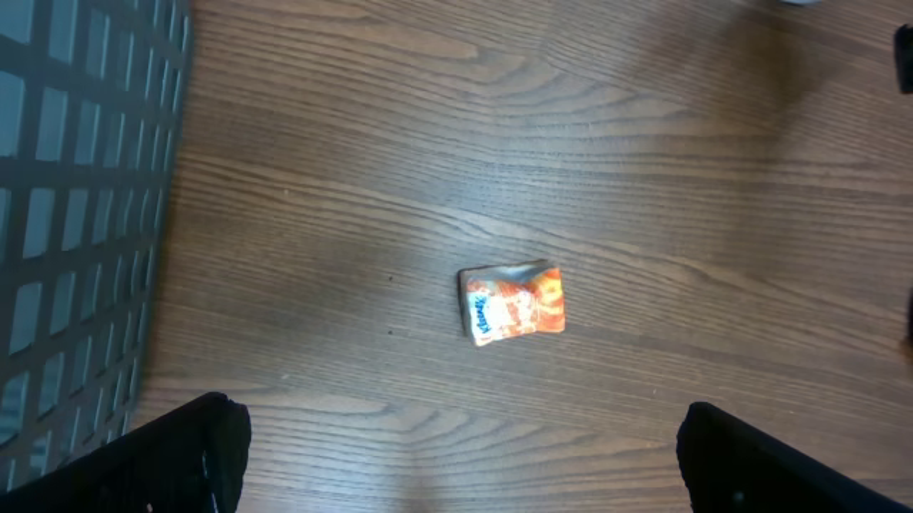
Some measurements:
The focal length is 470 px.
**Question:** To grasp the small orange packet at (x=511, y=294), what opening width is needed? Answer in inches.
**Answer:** The real-world width of the small orange packet at (x=511, y=294) is close to 3.0 in.

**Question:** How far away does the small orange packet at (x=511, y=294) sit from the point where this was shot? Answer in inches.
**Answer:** The depth of the small orange packet at (x=511, y=294) is 13.4 in.

